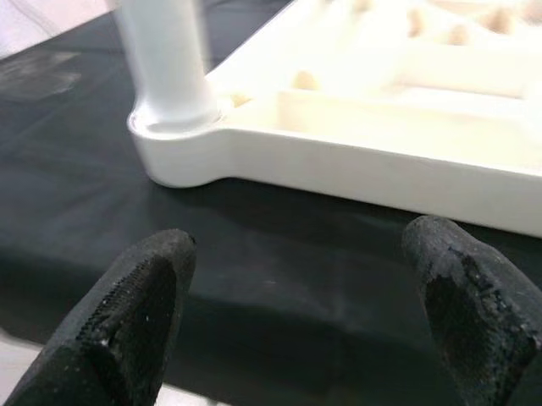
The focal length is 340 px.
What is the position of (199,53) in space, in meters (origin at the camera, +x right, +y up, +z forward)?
(-0.044, 0.089, 0.206)

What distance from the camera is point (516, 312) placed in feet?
0.192

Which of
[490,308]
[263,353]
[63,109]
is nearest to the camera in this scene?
[490,308]

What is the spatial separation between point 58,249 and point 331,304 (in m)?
0.167

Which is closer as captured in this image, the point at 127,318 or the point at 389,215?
the point at 127,318

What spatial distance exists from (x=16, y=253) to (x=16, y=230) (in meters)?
0.016

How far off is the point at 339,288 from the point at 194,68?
0.498 ft

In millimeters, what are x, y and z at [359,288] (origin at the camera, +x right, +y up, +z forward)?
(46, -46, 180)

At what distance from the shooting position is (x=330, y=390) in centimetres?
18.4

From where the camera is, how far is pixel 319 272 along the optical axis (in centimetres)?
18.9

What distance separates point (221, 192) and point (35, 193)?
0.456ft

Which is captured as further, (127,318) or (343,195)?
(343,195)

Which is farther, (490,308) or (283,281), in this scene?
(283,281)

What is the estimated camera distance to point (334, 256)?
7.69 inches

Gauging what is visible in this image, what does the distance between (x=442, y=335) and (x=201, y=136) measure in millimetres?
172

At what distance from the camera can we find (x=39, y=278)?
0.215 m

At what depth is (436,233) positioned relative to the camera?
87 mm

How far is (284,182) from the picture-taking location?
0.714 ft

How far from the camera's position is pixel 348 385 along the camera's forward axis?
17.8 cm

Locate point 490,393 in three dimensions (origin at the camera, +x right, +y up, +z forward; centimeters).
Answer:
(4.1, -3.6, 6.4)

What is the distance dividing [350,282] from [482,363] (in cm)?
11.9

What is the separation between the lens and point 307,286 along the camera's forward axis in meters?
0.183

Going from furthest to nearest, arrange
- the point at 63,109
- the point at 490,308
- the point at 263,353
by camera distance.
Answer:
the point at 63,109 > the point at 263,353 > the point at 490,308
